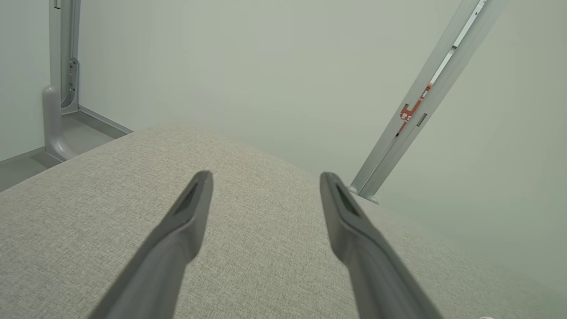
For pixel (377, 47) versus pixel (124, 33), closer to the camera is pixel (377, 47).
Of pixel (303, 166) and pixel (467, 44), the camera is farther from pixel (303, 166).
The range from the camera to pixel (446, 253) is 41 cm.
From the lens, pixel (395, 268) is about 7 cm away.
